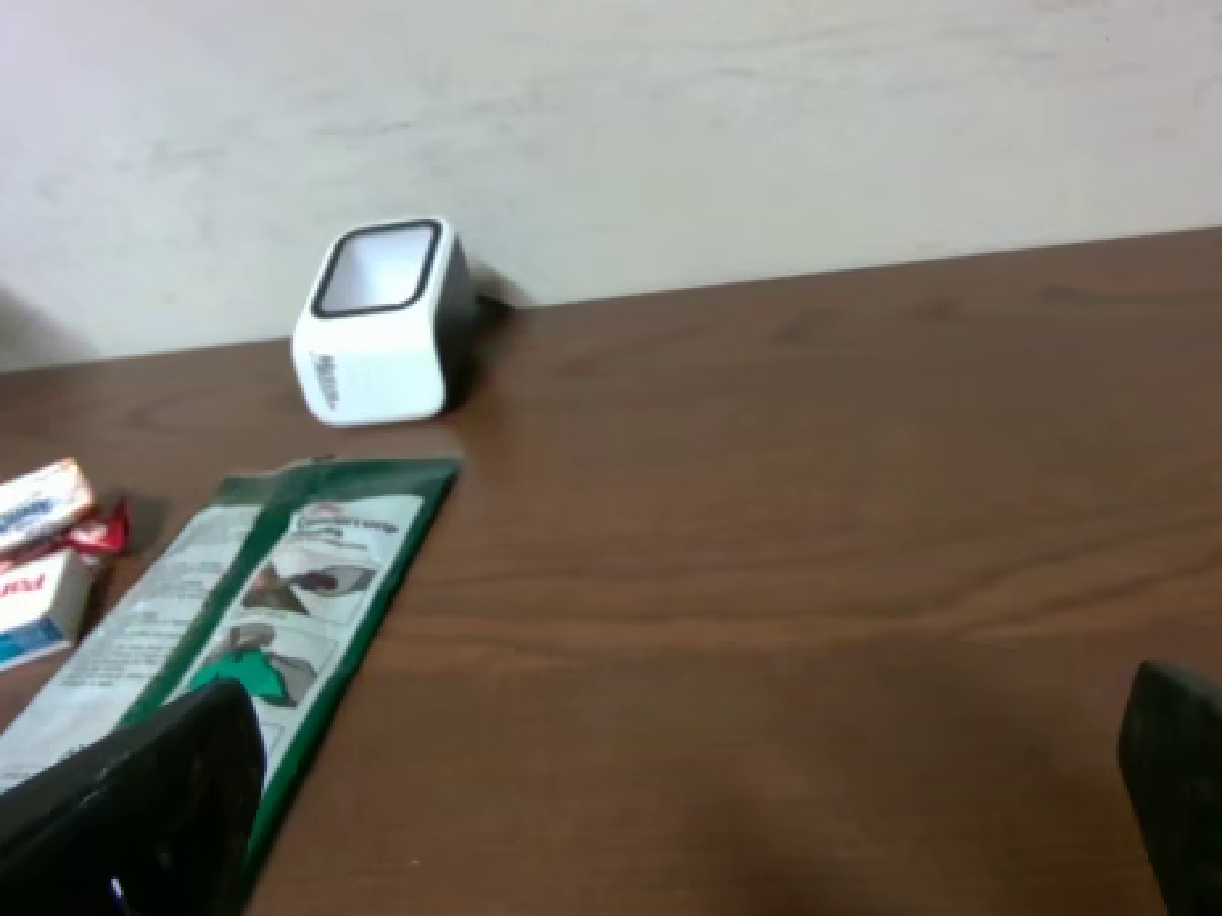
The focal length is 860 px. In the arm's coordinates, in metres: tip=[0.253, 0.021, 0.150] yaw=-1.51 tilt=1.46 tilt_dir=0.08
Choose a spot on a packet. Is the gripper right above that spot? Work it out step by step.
Packet: pixel (252, 608)
Going straight down, the gripper lands: below the picture
Gap right in the picture ~ -0.205 m
Gap up in the picture ~ 0.206 m
Picture right, in the arm's axes = (cos(yaw), sin(yaw)) = (cos(-1.51), sin(-1.51)) = (0.061, -0.998)
Picture up, in the arm's axes = (-sin(yaw), cos(yaw)) = (0.998, 0.061)
Move = gap right * picture right + gap up * picture up = -0.205 * (0.061, -0.998) + 0.206 * (0.998, 0.061) = (0.193, 0.217) m
New position = tip + move = (0.253, 0.021) + (0.193, 0.217) = (0.446, 0.238) m
Length of the move = sqrt(0.193**2 + 0.217**2) = 0.290 m
Lined up (within 0.02 m)? 0.290 >= 0.02, so no
